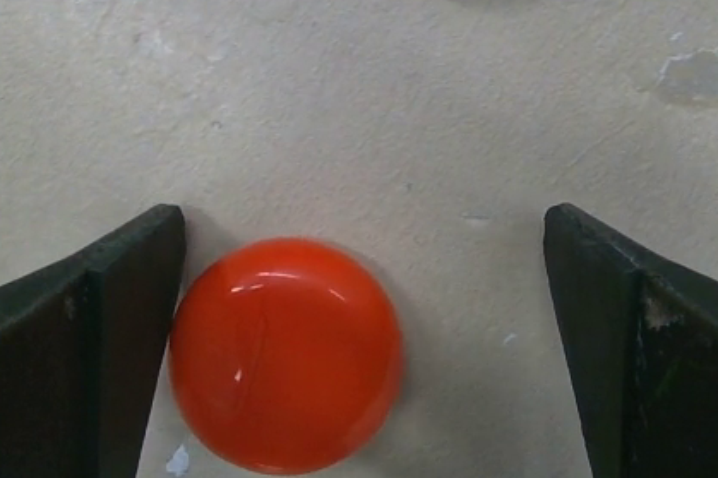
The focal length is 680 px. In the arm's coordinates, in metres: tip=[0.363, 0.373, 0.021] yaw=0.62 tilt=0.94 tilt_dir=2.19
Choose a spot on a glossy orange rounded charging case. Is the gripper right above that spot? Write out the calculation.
Glossy orange rounded charging case: pixel (283, 345)
Going straight down, the gripper lands at: (364, 217)
Offset right in the picture ≈ -0.015 m
Offset up in the picture ≈ -0.023 m
Picture right, in the arm's axes = (cos(yaw), sin(yaw)) = (cos(0.62), sin(0.62)) = (0.814, 0.581)
Picture up, in the arm's axes = (-sin(yaw), cos(yaw)) = (-0.581, 0.814)
Move = offset right × picture right + offset up × picture up = -0.015 × (0.814, 0.581) + (-0.023) × (-0.581, 0.814) = (0.001, -0.027) m
Target = tip + move = (0.363, 0.373) + (0.001, -0.027) = (0.364, 0.346) m
Distance to move = √(0.001² + (-0.027)²) = 0.027 m
Lined up (within 0.02 m)? 0.027 ≥ 0.02, so no
